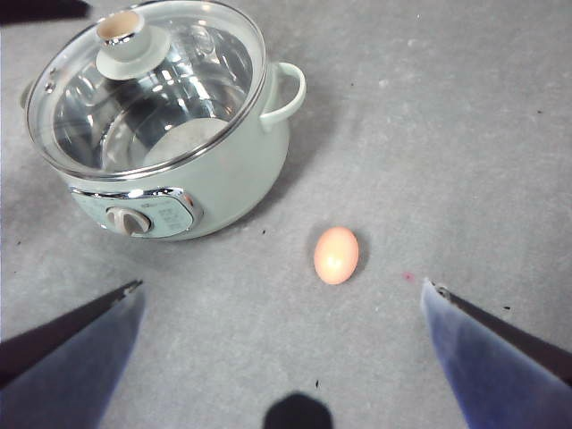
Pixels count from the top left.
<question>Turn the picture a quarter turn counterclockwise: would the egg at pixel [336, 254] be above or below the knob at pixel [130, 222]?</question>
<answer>above</answer>
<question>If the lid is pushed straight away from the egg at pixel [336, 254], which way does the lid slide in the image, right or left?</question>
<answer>left</answer>
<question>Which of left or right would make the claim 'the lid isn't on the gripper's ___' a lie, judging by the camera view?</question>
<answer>left</answer>
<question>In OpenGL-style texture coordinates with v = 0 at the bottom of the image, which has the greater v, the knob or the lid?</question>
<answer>the lid</answer>
